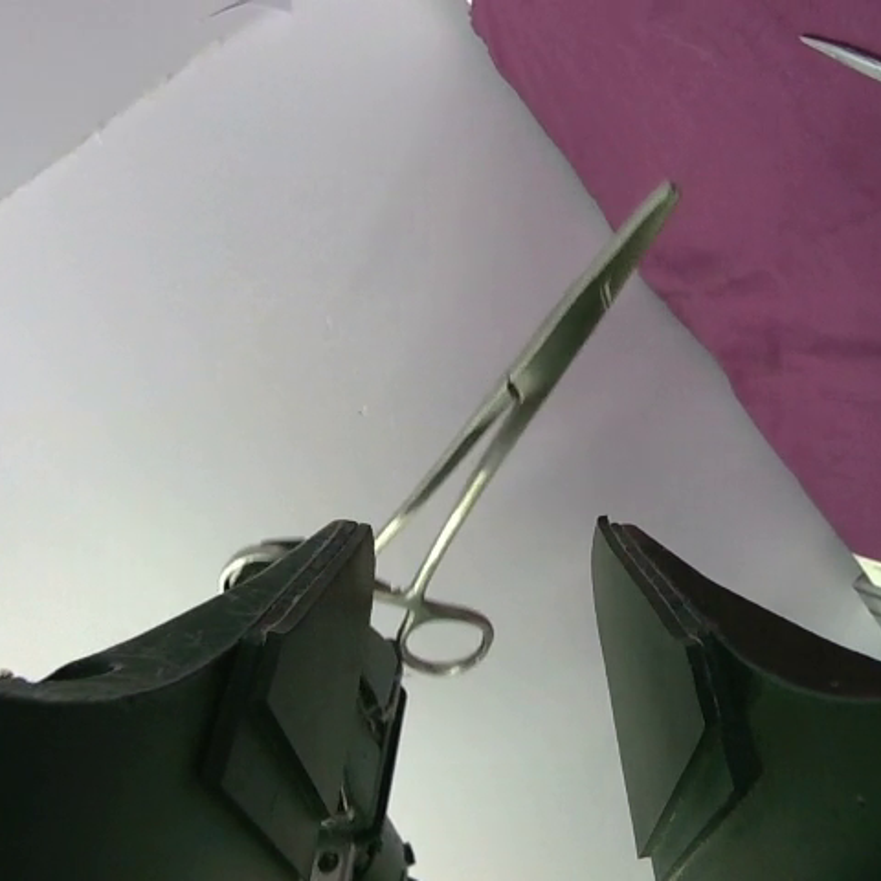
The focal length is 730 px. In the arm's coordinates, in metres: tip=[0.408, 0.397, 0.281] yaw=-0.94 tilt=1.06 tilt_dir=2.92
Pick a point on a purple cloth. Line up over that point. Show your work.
Purple cloth: pixel (861, 252)
Spot straight below the gripper: right of the picture
Offset right in the picture ≈ 0.011 m, after correcting for the viewing angle (in raw pixels, the point is left of the landing spot)
Offset up in the picture ≈ -0.236 m
Picture right, in the arm's axes = (cos(yaw), sin(yaw)) = (cos(-0.94), sin(-0.94)) = (0.590, -0.808)
Picture up, in the arm's axes = (-sin(yaw), cos(yaw)) = (0.808, 0.590)
Move = offset right × picture right + offset up × picture up = 0.011 × (0.590, -0.808) + (-0.236) × (0.808, 0.590) = (-0.184, -0.148) m
Target = tip + move = (0.408, 0.397) + (-0.184, -0.148) = (0.224, 0.249) m
Length of the move = √((-0.184)² + (-0.148)²) = 0.236 m
Lined up to begin with (within 0.02 m)? 0.236 ≥ 0.02, so no
